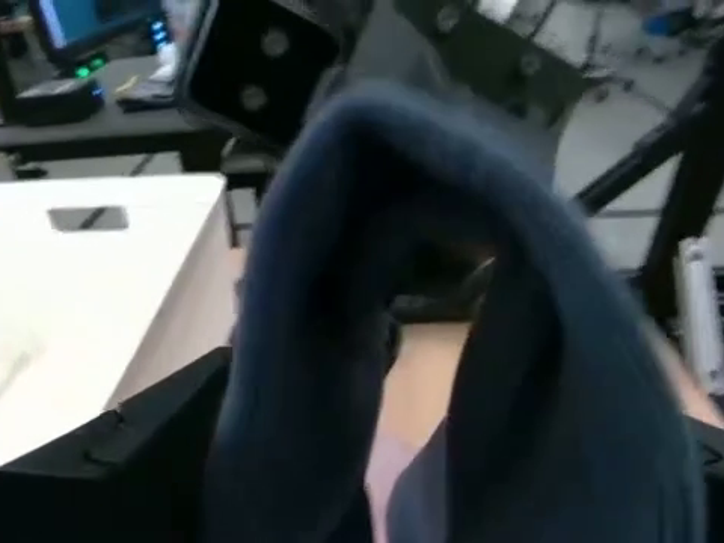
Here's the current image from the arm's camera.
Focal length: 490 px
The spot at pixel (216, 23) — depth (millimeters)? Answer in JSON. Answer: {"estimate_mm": 148}
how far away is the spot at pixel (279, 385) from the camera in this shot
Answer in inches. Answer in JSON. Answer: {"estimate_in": 3.1}
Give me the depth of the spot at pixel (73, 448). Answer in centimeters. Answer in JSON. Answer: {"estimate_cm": 6.0}
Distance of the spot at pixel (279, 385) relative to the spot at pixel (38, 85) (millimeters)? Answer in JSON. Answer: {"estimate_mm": 1026}
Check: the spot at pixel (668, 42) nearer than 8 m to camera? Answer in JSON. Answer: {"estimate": true}
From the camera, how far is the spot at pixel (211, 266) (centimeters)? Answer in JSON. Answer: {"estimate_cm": 39.2}
